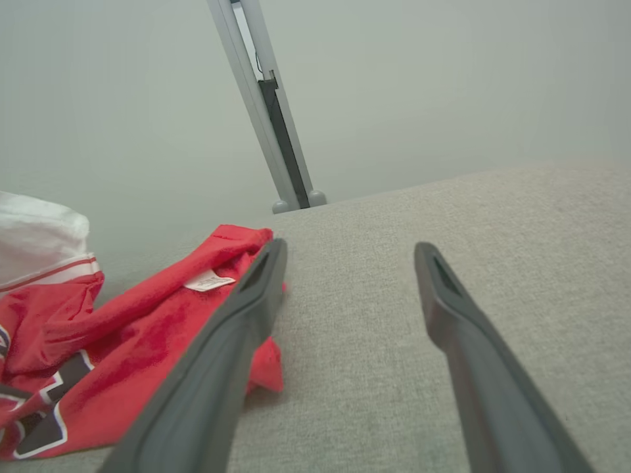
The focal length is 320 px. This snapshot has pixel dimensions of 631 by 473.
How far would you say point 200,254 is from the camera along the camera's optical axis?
9.98 inches

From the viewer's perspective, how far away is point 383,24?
1.919 feet

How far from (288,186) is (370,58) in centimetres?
30.9

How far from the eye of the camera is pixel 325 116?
67.2 centimetres

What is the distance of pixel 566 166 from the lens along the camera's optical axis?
0.33 m

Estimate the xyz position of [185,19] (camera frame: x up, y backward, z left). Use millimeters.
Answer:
(376, -602, 222)

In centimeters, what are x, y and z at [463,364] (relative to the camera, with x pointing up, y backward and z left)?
(-2.8, -6.4, -3.2)

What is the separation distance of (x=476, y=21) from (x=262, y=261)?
68.4 cm

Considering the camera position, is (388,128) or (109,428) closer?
(109,428)

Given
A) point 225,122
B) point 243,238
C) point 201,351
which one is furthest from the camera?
point 225,122

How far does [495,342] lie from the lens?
65 millimetres

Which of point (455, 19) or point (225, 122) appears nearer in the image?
point (455, 19)

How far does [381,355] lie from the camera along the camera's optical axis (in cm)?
18.1

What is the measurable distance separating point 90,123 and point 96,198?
0.16 meters

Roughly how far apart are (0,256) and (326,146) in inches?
21.71

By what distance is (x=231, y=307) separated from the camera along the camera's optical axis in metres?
0.08

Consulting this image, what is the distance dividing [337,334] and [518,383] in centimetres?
15.5

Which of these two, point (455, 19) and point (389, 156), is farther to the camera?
point (389, 156)

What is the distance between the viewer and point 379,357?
18.0 centimetres

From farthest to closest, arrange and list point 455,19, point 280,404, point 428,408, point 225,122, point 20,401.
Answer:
point 225,122, point 455,19, point 20,401, point 280,404, point 428,408

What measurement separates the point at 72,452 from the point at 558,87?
0.87m

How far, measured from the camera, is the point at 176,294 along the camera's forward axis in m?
0.23

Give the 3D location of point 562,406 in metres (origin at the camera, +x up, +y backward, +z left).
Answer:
(-0.079, -0.128, -0.115)
